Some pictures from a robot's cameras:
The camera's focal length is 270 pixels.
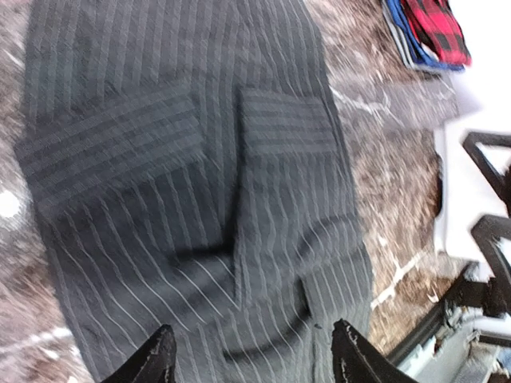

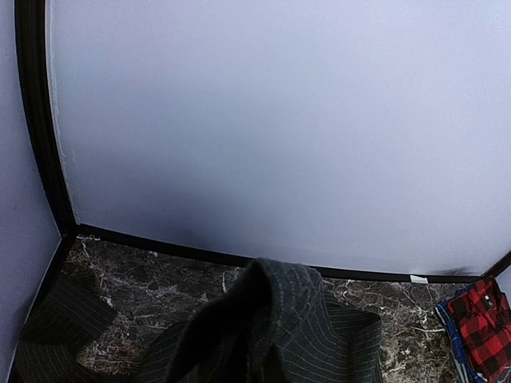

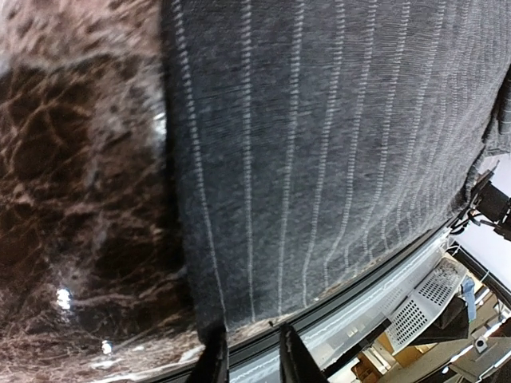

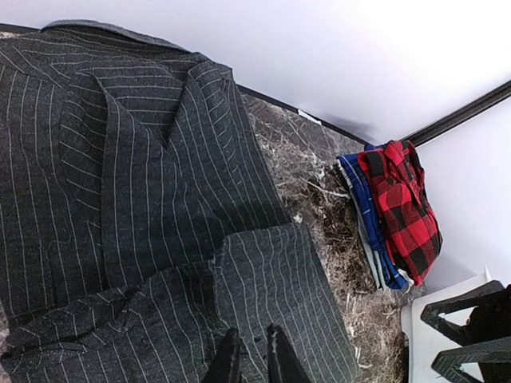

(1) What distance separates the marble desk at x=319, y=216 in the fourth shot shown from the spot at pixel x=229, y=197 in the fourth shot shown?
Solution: 15.1 centimetres
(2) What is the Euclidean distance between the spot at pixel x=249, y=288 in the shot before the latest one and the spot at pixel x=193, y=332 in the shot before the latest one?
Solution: 3.4 centimetres
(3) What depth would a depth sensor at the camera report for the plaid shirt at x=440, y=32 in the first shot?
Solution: 31.4 centimetres
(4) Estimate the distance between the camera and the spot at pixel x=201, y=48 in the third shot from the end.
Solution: 27.2 centimetres
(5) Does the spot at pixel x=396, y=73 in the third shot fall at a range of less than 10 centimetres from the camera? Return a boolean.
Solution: true
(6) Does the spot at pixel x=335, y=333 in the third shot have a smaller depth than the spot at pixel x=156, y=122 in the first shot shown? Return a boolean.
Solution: false
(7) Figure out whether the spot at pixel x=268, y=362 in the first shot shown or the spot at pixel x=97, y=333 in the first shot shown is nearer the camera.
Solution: the spot at pixel x=97, y=333 in the first shot shown
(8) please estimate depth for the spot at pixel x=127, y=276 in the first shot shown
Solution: 14.8 centimetres
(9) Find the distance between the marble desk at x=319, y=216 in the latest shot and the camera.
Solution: 34.4 centimetres
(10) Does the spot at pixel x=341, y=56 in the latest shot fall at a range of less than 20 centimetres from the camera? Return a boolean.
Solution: false
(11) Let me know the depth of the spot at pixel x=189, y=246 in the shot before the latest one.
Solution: 6.4 centimetres
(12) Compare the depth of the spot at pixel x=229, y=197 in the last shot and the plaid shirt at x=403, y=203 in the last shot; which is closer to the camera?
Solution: the spot at pixel x=229, y=197 in the last shot
